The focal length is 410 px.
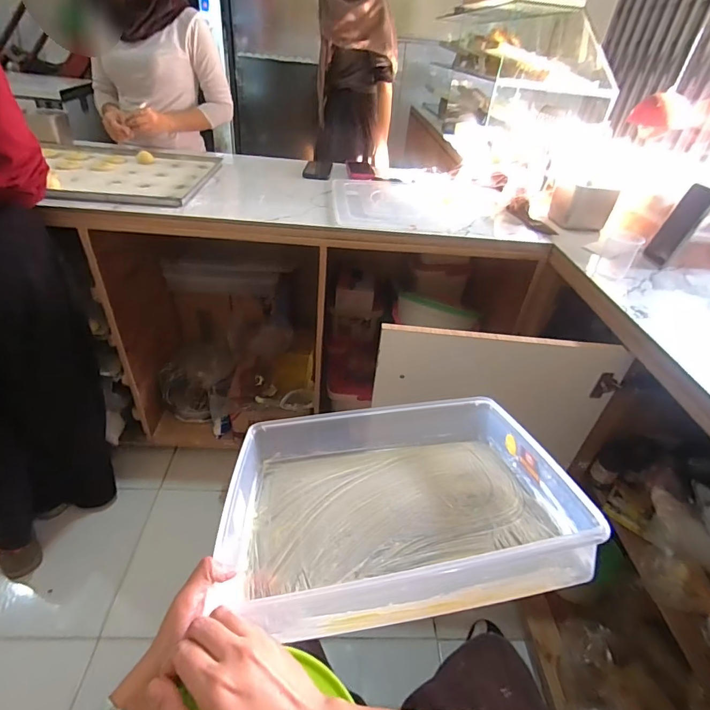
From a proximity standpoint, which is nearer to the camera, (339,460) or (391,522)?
(391,522)

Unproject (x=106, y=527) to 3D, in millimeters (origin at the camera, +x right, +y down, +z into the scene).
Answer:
(-699, 485, 1160)

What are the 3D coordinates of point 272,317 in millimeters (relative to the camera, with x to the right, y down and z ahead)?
(-293, -134, 1464)

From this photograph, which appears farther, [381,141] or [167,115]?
[381,141]

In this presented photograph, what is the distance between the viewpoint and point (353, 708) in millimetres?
286

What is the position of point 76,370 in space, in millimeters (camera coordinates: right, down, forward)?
(-710, 40, 1054)

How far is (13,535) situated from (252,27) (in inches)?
95.88

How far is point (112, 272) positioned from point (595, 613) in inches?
54.83

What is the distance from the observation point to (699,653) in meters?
0.649

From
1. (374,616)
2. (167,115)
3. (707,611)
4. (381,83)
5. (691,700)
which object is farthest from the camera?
(381,83)

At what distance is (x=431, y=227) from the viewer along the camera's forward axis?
38.21 inches

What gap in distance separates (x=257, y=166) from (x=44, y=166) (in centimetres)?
58.0

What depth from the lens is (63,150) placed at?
46.38 inches

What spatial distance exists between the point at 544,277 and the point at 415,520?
75.7 centimetres

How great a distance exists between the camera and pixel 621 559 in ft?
2.857

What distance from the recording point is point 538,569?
367 mm

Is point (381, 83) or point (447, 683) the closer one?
point (447, 683)

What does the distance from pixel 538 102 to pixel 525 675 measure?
7.557 feet

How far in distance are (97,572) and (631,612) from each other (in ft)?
4.136

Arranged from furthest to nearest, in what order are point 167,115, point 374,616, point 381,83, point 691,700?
point 381,83 > point 167,115 > point 691,700 > point 374,616

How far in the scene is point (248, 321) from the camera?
58.02 inches

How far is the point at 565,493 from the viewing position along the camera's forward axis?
1.384 feet

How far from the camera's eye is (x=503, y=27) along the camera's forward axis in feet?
5.770
